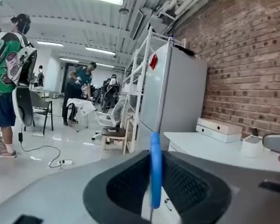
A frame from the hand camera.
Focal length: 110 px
**Question:** Which is closest to the camera between the point at (103, 118) and the container at pixel (252, 145)?
**Answer:** The container at pixel (252, 145)

**Question:** which one is more distant the point at (73, 5) or the point at (229, 63)
**Answer:** The point at (73, 5)

**Question:** Which one is more in the foreground, the scissors at pixel (155, 168) or the point at (110, 119)?
**Answer:** The scissors at pixel (155, 168)

